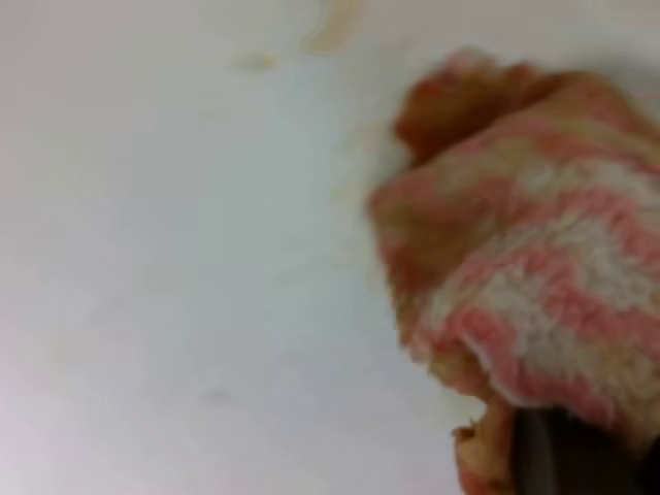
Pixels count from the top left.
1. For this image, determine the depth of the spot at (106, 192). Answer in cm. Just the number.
17.2
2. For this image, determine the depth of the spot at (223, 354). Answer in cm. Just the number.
17.6
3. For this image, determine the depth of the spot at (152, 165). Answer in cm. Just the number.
17.1
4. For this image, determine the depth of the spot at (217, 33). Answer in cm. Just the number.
16.7
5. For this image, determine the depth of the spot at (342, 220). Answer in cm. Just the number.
17.1
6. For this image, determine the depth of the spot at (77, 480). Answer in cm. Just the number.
18.0
